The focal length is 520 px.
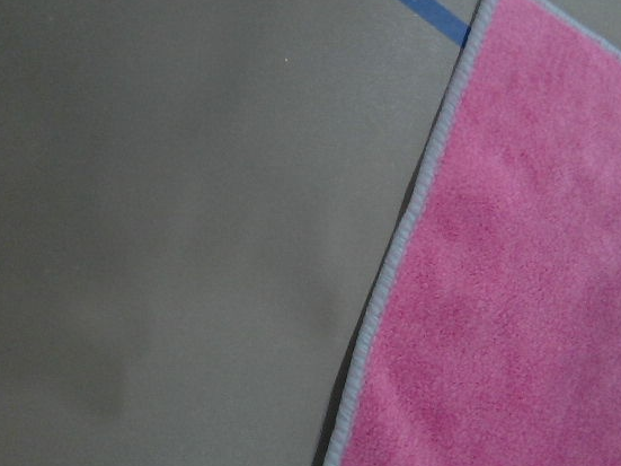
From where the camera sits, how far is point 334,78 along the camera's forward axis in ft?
0.678

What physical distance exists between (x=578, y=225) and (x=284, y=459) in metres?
0.172

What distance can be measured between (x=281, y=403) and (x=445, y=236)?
3.86 inches

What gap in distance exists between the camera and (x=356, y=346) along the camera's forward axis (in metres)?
0.213

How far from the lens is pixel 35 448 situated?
173 mm

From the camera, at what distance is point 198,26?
0.188 m

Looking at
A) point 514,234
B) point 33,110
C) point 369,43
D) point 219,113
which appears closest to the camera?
point 33,110

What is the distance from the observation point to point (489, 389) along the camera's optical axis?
0.233 meters

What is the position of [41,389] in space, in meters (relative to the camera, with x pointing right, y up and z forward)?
(-0.089, -0.052, 0.173)

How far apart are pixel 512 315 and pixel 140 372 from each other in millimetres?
160

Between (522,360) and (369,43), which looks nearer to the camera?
(369,43)

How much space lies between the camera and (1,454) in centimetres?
16.9

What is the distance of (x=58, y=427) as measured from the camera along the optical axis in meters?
0.175

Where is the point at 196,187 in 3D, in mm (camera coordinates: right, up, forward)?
(-41, 16, 189)

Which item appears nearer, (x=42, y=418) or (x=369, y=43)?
(x=42, y=418)

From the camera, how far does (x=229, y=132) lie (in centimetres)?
19.3

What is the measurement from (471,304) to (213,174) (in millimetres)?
124

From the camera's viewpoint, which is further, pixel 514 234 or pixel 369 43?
pixel 514 234

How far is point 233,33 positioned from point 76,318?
11.5 centimetres

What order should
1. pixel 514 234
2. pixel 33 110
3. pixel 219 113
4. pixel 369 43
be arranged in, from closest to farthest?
pixel 33 110, pixel 219 113, pixel 369 43, pixel 514 234

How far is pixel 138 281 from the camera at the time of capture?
0.183 metres

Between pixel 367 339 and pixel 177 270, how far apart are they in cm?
8.2

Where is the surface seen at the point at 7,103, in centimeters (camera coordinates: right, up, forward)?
(-9.7, 4.2, 16.8)
